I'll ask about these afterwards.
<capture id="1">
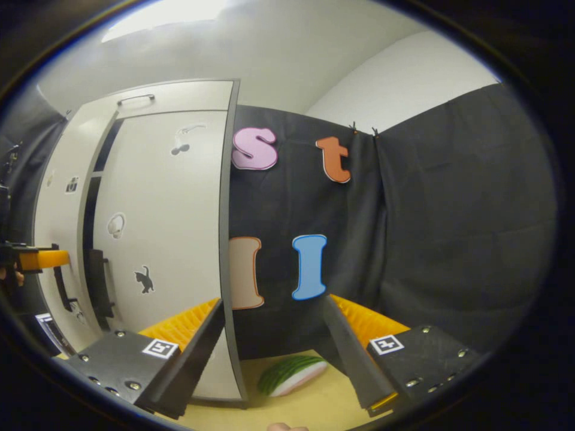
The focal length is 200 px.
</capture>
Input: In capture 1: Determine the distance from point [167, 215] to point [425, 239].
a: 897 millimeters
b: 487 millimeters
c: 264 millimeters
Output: a
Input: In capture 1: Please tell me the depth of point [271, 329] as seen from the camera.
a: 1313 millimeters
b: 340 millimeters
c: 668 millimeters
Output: c
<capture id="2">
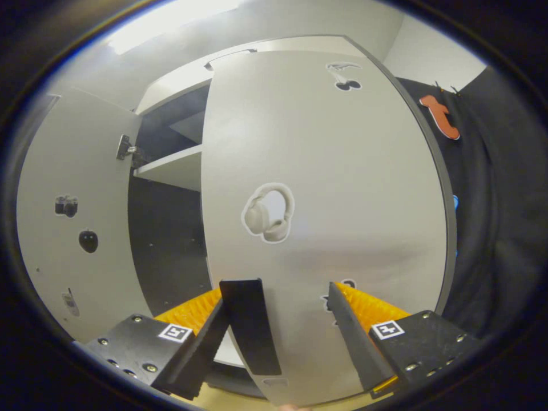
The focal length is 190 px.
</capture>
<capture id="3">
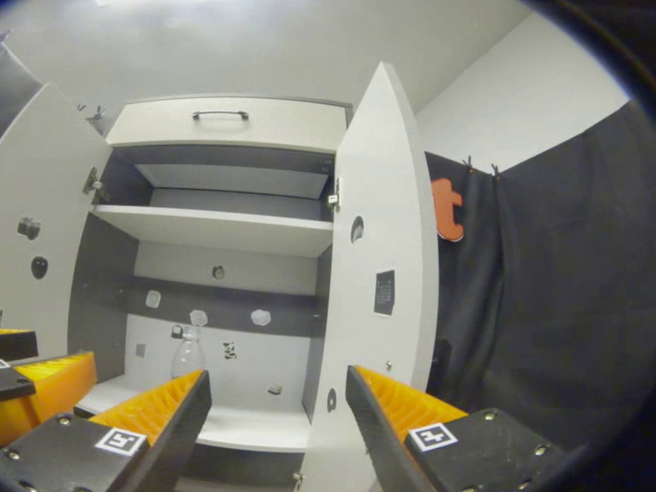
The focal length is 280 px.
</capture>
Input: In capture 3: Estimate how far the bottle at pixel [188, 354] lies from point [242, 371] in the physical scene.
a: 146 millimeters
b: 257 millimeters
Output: b
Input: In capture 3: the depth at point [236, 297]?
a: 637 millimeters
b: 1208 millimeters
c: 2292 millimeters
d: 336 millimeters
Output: a
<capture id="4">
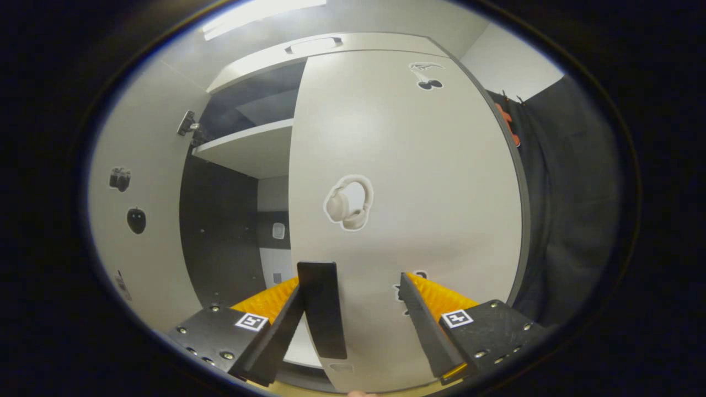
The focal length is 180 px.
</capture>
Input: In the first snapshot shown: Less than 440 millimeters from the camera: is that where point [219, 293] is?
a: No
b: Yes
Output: b
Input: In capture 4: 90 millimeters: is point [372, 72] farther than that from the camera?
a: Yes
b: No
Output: a
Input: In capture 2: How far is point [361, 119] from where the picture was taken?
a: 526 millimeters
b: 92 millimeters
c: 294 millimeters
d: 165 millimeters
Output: d
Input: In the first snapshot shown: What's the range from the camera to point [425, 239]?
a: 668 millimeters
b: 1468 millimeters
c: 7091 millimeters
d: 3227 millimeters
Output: a
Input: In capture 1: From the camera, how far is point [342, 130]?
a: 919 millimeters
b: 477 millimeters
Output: a
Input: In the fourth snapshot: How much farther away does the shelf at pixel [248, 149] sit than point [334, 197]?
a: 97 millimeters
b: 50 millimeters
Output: a
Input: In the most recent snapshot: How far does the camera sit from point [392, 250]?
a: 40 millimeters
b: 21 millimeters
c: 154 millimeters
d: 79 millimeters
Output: c
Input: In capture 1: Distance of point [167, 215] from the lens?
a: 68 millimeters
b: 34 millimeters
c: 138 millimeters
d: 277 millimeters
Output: d
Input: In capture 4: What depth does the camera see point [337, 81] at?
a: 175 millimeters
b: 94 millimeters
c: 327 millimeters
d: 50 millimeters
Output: a
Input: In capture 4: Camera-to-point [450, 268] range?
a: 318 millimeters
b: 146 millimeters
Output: b
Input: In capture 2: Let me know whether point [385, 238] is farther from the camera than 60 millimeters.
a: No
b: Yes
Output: b
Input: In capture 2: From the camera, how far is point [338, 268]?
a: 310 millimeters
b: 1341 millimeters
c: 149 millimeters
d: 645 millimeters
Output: c
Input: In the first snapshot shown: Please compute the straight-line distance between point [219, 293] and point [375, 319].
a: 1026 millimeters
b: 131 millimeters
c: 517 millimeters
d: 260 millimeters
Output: d
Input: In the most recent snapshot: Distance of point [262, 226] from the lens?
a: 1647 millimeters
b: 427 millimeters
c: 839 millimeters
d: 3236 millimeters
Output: b
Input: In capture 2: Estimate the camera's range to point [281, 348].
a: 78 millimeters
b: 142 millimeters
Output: b
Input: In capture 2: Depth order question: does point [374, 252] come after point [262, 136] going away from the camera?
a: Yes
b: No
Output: b
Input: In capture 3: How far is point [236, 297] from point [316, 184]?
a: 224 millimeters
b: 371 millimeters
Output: b
